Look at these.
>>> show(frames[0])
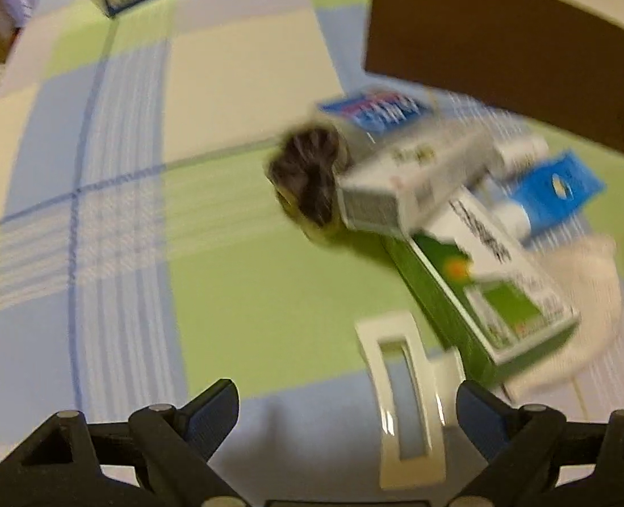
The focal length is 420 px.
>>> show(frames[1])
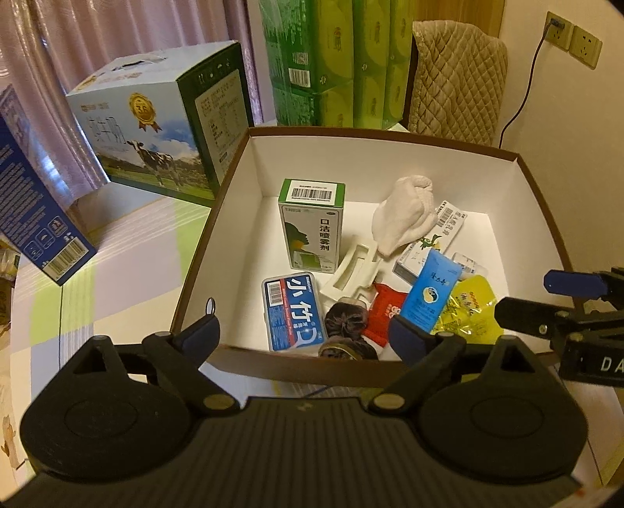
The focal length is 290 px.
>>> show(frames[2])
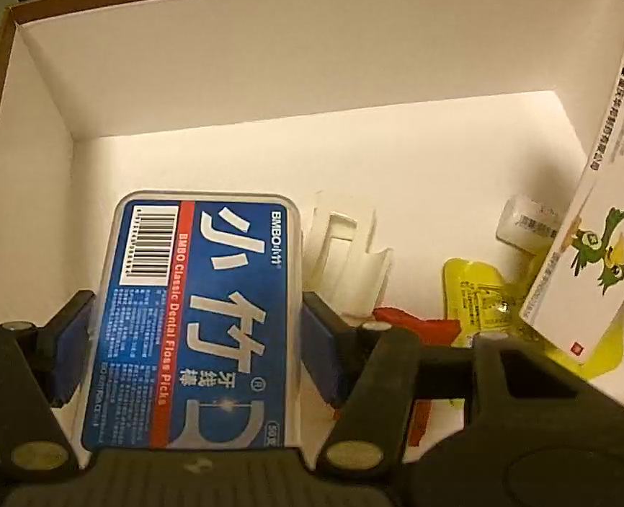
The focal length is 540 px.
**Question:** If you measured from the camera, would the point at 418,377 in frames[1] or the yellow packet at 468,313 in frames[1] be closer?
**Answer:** the point at 418,377 in frames[1]

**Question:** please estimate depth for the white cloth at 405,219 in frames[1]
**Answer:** 30.3 cm

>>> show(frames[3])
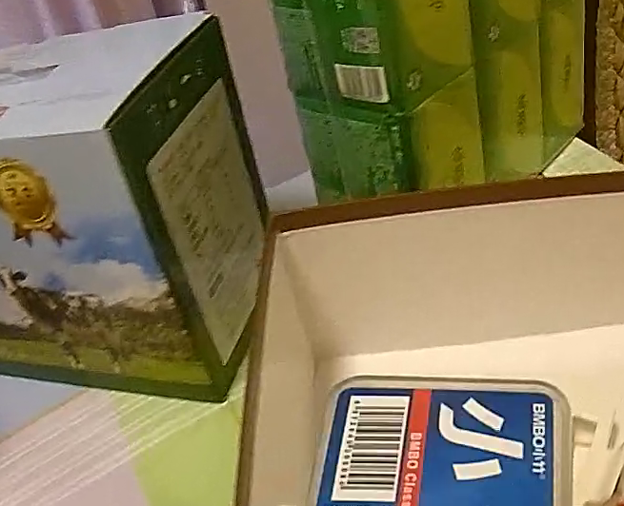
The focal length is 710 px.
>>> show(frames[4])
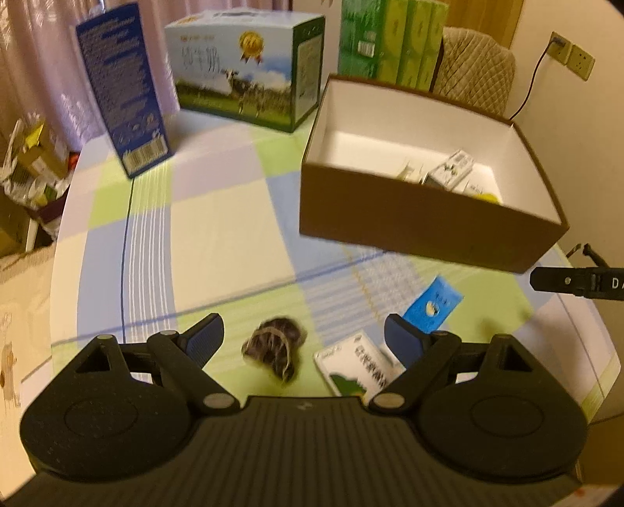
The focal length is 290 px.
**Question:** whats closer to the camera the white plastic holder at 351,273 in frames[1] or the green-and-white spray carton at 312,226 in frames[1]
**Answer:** the green-and-white spray carton

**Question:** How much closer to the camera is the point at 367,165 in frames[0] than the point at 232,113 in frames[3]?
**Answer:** 20.1 cm

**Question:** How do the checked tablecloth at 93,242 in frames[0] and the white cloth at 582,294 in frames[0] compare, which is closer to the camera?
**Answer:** the white cloth

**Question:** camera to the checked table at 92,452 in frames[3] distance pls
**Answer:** 42.7 cm

